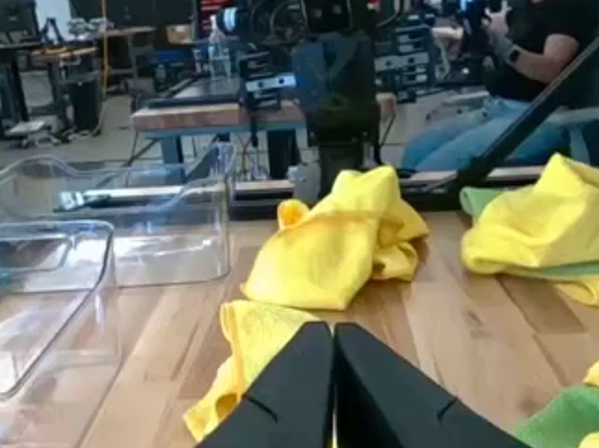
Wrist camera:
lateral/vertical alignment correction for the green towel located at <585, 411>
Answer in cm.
16.7 centimetres right; 15.4 centimetres down
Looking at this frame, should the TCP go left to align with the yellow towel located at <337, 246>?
no
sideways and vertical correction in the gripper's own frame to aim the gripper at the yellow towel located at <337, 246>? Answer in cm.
4.0 centimetres right; 13.0 centimetres down
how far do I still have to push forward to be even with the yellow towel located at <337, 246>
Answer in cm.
about 42.0 centimetres
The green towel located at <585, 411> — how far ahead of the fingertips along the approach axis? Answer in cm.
about 20.1 centimetres
